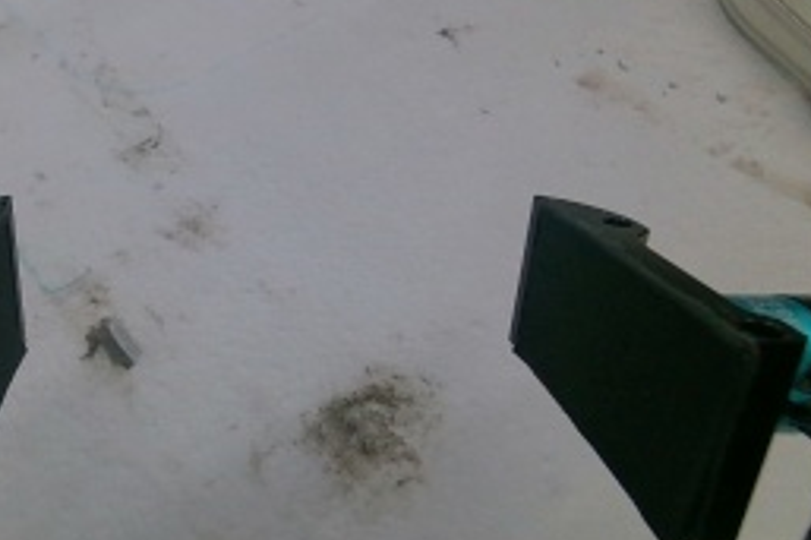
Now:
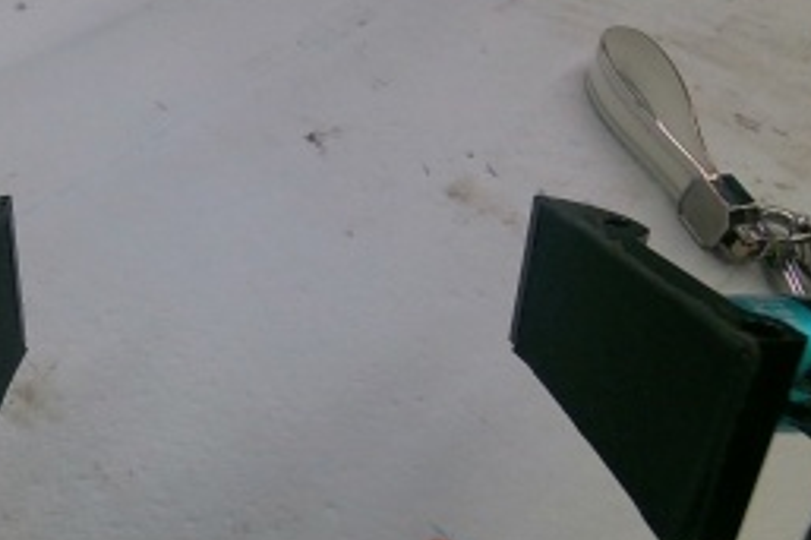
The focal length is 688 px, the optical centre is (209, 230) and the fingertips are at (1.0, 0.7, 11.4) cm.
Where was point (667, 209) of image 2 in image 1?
[802, 103]
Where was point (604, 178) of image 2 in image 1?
[736, 74]
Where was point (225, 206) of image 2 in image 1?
[364, 87]
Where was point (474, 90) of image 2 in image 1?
out of view
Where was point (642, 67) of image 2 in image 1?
out of view
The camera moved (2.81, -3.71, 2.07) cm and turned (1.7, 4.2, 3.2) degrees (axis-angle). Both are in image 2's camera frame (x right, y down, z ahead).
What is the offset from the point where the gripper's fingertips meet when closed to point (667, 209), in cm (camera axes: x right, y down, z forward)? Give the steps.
Match in image 1: (802, 103)
Lens distortion: small
Corrected for the turn = (802, 103) rotated by (-1.7, -4.2, -3.2) degrees = (710, 101)
Parallax in y = 101 − 209 = -108 px
Pixels from centre = 101 − 230 = -129 px
Depth = (focal length × move down − pixels from centre × move ahead) ÷ parallax = (688 × (-3.71) − (-129) × 2.07) ÷ (-108) = (-2552.48 − (-267.03)) ÷ (-108) = -2285.45 ÷ (-108) = 21.2 cm
Right of the camera ≈ 14.3 cm
Down from the camera ≈ -0.7 cm
From the fingertips = (right, down, depth) − fingertips = (14.3, -0.7, 21.2) − (1.0, 0.7, 11.4) = (13.3, -1.4, 9.8) cm
If I closed now, would that point be between the fingertips? no
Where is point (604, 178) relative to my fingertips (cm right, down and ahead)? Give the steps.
Match in image 1: (736, 74)
Lens distortion: small
Corrected for the turn = (736, 74) rotated by (-1.7, -4.2, -3.2) degrees = (649, 76)
Parallax in y = 76 − 178 = -102 px
Pixels from centre = 76 − 230 = -154 px
Depth = (focal length × move down − pixels from centre × move ahead) ÷ parallax = (688 × (-3.71) − (-154) × 2.07) ÷ (-102) = (-2552.48 − (-318.78)) ÷ (-102) = -2233.7 ÷ (-102) = 21.9 cm
Right of the camera = (x − centre x) × depth ÷ focal length = (604 − 209) × 21.9 ÷ 688 = 12.6 cm
Down from the camera = (y − centre y) × depth ÷ focal length = (178 − 230) × 21.9 ÷ 688 = -1.7 cm
From the fingertips = (right, down, depth) − fingertips = (12.6, -1.7, 21.9) − (1.0, 0.7, 11.4) = (11.6, -2.4, 10.5) cm
If I closed now, would that point be between the fingertips? no
